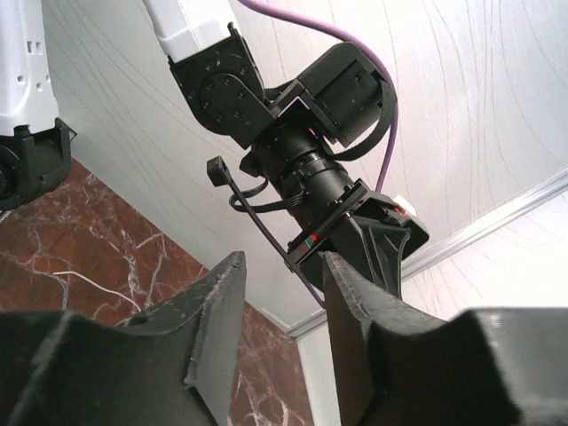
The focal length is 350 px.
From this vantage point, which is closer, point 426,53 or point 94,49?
point 94,49

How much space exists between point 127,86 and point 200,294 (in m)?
0.586

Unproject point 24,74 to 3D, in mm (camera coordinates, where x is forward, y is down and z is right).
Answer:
(262, -107, -199)

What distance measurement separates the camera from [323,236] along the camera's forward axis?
233 mm

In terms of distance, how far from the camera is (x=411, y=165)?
748 mm

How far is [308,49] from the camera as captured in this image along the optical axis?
587mm

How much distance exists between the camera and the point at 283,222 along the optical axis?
2.540 feet

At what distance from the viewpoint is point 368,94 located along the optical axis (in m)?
0.272

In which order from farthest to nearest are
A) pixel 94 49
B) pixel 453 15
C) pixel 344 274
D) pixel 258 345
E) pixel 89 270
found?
pixel 258 345 > pixel 453 15 > pixel 94 49 > pixel 89 270 > pixel 344 274

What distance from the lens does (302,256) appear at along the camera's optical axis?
0.240 meters

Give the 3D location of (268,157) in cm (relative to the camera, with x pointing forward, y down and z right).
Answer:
(29.4, -4.9, -1.5)

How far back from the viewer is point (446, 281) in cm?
83.2

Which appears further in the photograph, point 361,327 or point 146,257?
point 146,257

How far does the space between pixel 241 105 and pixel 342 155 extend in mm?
93

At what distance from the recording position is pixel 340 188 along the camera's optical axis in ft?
0.880

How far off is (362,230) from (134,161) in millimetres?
546

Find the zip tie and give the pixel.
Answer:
(257, 222)

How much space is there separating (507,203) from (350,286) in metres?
0.913
